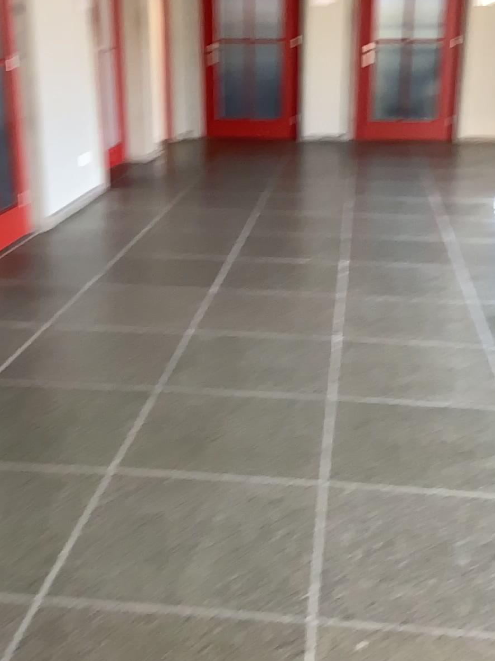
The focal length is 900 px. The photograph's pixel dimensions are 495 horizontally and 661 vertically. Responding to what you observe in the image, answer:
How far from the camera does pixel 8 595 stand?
233 cm

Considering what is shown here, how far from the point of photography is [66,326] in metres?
4.26

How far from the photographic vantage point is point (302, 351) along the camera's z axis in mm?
3991

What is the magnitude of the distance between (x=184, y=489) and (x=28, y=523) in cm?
48

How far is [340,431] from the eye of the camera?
10.7 feet

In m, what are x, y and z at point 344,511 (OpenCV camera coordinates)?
(0.29, 0.55, 2.72)

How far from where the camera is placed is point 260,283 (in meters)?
4.87

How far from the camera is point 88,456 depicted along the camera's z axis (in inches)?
120

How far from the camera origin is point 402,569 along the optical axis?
244 cm

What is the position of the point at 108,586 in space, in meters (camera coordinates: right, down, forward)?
(-0.36, 0.67, 2.36)

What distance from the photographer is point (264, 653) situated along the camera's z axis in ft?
6.96

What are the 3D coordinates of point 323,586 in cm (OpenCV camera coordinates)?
(20, 67, 237)

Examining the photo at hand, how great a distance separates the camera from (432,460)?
3.04m
